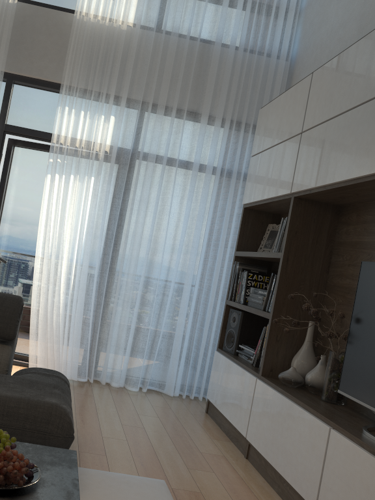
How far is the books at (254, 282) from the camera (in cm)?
435.6
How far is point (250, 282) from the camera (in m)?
4.438
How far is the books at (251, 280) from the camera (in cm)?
455.4
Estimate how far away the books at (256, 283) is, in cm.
429.2
